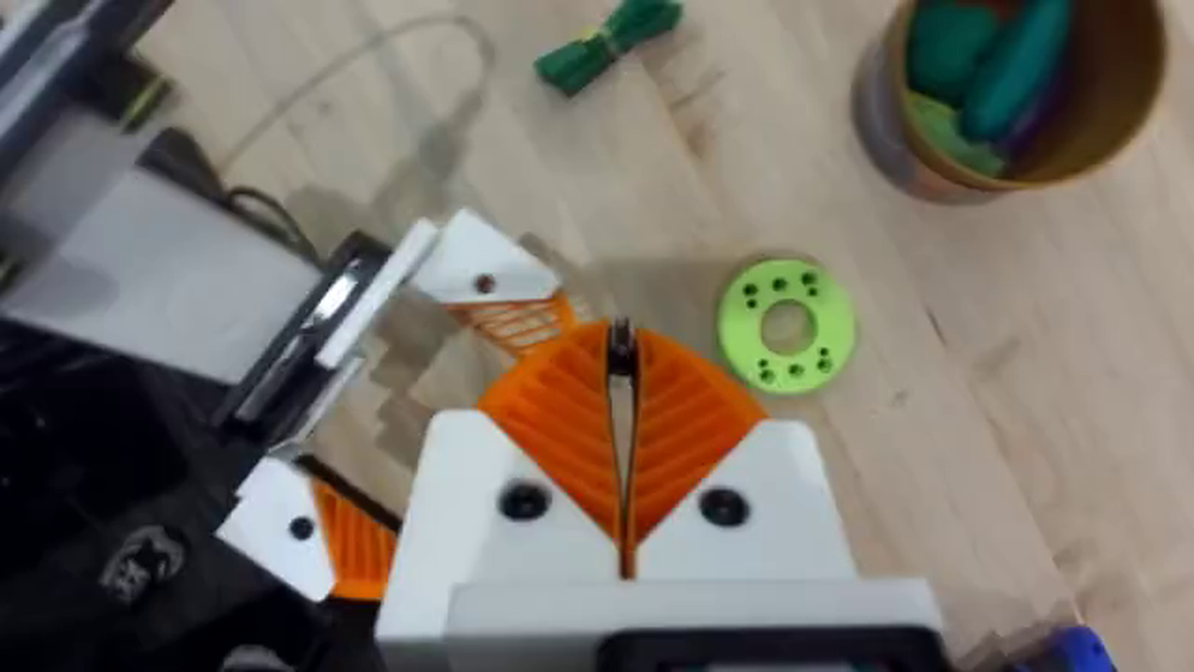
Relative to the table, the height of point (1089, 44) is 60 mm.
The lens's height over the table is 463 mm.
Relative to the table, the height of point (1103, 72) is 66 mm.
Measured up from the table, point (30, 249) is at 278 mm.
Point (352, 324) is 195 mm above the table.
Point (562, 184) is 0 mm above the table.
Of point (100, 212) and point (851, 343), point (100, 212) is higher.
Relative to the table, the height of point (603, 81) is 0 mm.
